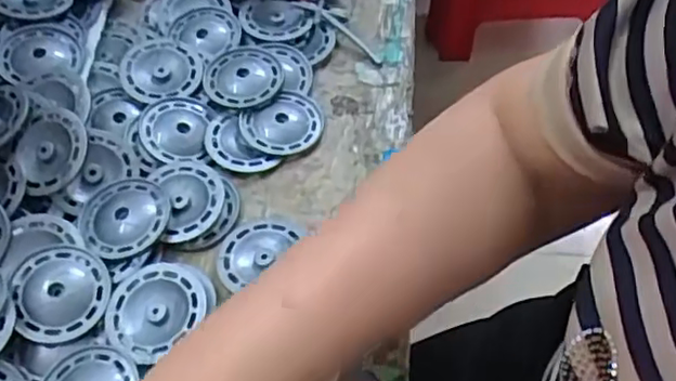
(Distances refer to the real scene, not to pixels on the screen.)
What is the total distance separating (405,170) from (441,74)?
3.774ft

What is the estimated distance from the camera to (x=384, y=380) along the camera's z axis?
37.5cm

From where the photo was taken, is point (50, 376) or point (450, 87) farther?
point (450, 87)

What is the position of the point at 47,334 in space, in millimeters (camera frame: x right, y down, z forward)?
(-164, 82, 386)

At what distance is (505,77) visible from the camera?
328 millimetres

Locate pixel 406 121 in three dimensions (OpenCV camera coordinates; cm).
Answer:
(4.8, -4.8, 48.0)

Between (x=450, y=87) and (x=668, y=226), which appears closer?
(x=668, y=226)

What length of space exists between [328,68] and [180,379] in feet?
0.980

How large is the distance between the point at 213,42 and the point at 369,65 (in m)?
0.118

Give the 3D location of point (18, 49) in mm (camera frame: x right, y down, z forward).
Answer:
(-225, -100, 484)

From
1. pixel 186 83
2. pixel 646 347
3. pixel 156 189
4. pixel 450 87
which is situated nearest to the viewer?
pixel 646 347

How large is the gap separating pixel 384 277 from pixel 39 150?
0.258 meters

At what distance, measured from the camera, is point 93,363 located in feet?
1.237

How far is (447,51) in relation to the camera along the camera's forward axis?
1.382 meters

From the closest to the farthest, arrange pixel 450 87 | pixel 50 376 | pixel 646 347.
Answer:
pixel 646 347, pixel 50 376, pixel 450 87

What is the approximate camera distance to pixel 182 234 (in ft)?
1.388

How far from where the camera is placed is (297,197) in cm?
44.6

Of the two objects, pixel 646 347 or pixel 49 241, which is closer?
pixel 646 347

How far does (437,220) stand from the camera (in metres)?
0.315

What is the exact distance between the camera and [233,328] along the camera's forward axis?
10.90 inches

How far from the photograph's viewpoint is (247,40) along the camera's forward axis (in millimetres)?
517

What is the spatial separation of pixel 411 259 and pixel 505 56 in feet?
3.940

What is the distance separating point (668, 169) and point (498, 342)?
0.271 metres
